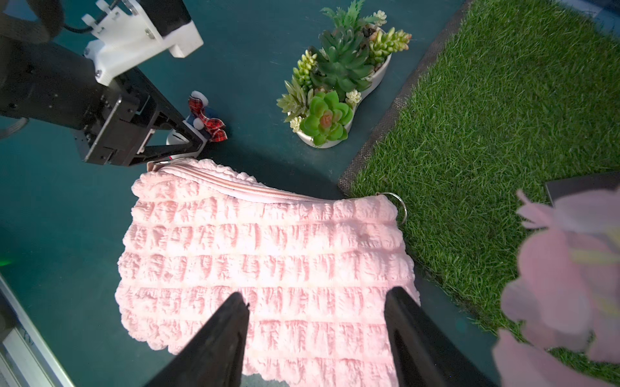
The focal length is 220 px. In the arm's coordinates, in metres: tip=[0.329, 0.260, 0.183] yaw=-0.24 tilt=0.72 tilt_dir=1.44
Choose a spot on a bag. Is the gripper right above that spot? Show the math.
Bag: pixel (269, 251)
Going straight down, the gripper lands at: (325, 277)
Gap right in the picture ≈ -0.053 m
Gap up in the picture ≈ 0.020 m
Picture right, in the arm's axes = (cos(yaw), sin(yaw)) = (cos(-0.24), sin(-0.24)) = (0.971, -0.238)
Picture up, in the arm's axes = (-sin(yaw), cos(yaw)) = (0.238, 0.971)
Move = gap right × picture right + gap up × picture up = -0.053 × (0.971, -0.238) + 0.020 × (0.238, 0.971) = (-0.047, 0.032) m
Target = tip + move = (0.329, 0.260) + (-0.047, 0.032) = (0.282, 0.292) m
Distance to move = √((-0.047)² + 0.032²) = 0.057 m
Lined up (within 0.02 m)? 0.057 ≥ 0.02, so no
